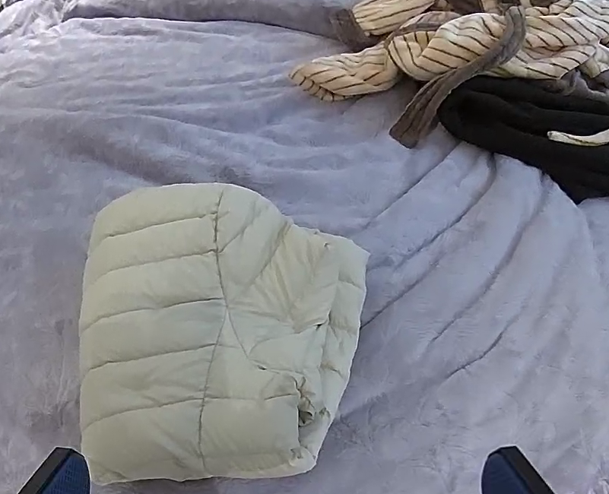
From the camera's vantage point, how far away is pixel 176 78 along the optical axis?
2.690 ft

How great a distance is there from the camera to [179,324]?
37.4 cm

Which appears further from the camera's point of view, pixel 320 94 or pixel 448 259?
pixel 320 94

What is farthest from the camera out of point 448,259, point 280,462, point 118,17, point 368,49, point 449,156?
point 118,17

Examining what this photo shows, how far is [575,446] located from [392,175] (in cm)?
41.0

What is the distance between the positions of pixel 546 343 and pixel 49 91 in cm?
97.0

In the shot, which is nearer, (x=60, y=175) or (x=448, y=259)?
(x=448, y=259)

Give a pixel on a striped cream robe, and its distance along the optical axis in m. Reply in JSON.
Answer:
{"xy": [487, 30], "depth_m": 0.611}

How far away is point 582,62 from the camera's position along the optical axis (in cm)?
61.7

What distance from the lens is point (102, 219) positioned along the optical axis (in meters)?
0.466

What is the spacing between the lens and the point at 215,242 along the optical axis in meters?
0.415

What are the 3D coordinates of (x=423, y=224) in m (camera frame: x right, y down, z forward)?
(0.146, -0.030, 0.567)

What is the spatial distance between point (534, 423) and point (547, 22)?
0.581 meters

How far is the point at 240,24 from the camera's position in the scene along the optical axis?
96.2 cm

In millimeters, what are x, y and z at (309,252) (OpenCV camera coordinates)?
(4, 5, 411)

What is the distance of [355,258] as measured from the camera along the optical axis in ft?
1.523

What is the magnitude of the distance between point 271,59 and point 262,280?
1.994 feet

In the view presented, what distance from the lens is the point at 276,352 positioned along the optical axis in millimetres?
364
